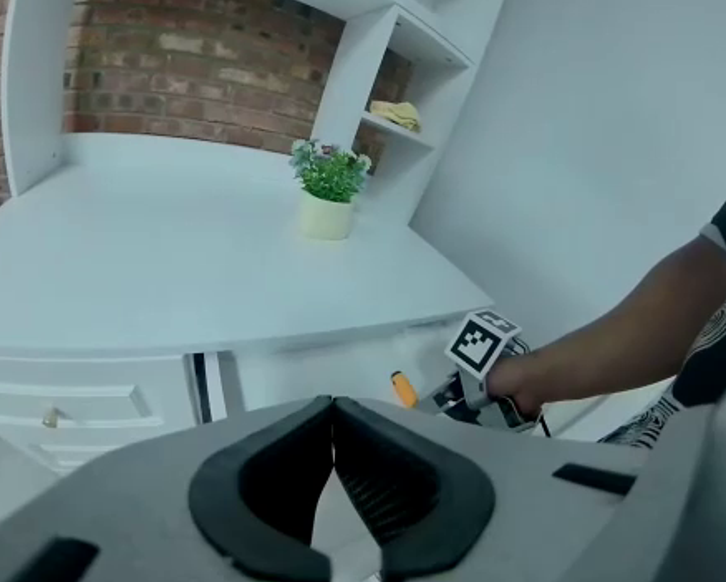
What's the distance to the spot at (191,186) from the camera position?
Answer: It's about 45.9 cm away.
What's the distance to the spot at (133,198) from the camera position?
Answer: It's about 34.2 cm away.
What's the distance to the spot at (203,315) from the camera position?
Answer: It's about 24.3 cm away.
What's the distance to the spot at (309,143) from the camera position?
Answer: It's about 42.6 cm away.
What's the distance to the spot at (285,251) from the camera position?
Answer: It's about 40.6 cm away.
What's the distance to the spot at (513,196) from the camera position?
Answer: It's about 79.1 cm away.
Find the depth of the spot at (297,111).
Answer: Around 65.1 cm.
